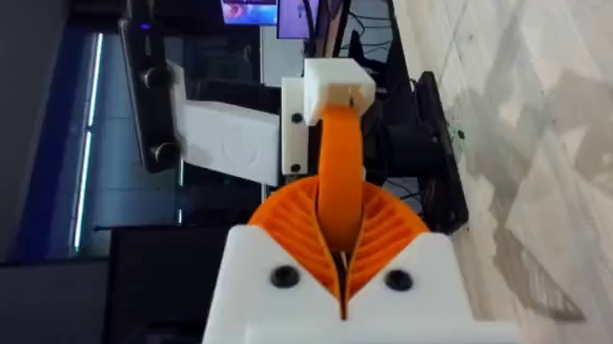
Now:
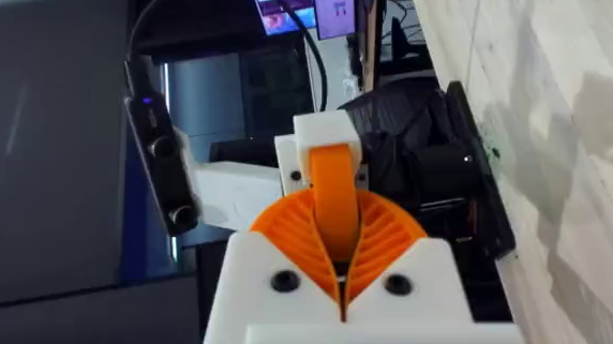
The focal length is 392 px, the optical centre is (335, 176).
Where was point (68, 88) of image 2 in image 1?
out of view
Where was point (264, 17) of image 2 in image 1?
[225, 4]
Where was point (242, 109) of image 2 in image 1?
hidden
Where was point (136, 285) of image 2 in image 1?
[34, 264]
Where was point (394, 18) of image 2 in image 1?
[354, 31]
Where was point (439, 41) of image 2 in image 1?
[416, 36]
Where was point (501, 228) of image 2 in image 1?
[457, 204]
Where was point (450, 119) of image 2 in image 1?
[419, 107]
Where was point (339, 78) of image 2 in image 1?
hidden
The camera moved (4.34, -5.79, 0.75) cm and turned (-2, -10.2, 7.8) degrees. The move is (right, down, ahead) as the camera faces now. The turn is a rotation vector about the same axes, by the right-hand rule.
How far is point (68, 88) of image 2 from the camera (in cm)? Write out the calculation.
Match in image 1: out of view, so can't triangulate
Depth by eye ≈ 227.7 cm
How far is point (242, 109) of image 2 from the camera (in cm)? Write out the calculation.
Match in image 1: hidden, so can't triangulate
Depth by eye ≈ 305.0 cm
